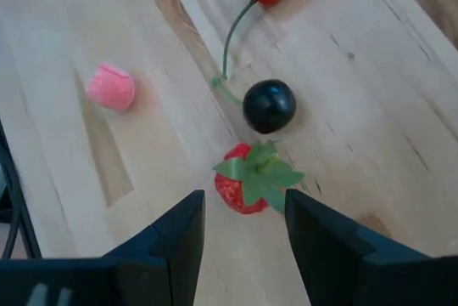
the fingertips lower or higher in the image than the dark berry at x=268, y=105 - lower
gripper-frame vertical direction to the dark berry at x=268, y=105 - up
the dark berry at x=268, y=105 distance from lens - 12.0 centimetres
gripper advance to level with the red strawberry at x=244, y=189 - 1.0 centimetres
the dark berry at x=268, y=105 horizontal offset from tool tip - right: 1.0 centimetres
